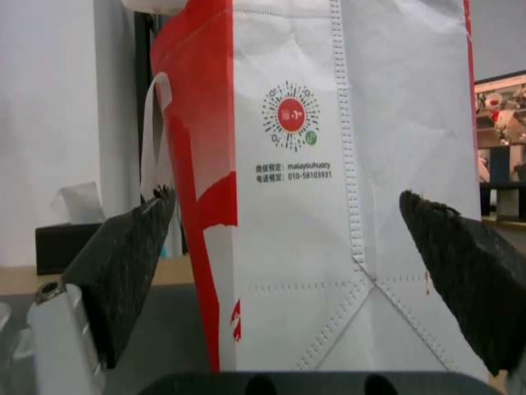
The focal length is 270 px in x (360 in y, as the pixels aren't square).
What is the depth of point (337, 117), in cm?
21.2
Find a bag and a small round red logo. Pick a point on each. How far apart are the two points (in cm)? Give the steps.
Bag: pixel (311, 110), depth ~ 21.2 cm
Small round red logo: pixel (291, 113), depth ~ 21.0 cm
Gap in the image plane ~ 1.6 cm
Depth gap = 21.2 - 21.0 = 0.2 cm
Total distance = sqrt(gap in the image plane**2 + depth gap**2) = sqrt(1.6**2 + 0.2**2) = 1.6 cm
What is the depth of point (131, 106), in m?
1.019
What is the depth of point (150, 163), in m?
0.271
